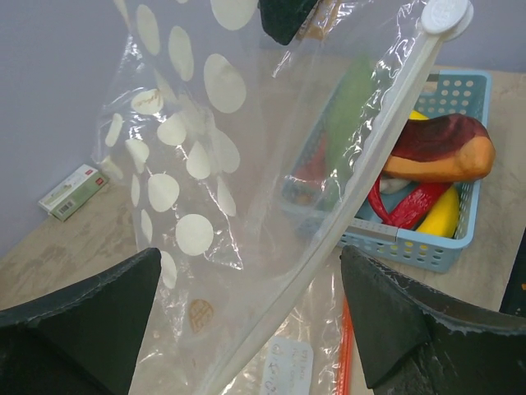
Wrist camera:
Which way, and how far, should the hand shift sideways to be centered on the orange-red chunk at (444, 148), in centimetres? 21 right
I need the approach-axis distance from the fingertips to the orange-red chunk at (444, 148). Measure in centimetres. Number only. 20
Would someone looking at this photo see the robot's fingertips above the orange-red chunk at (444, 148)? no
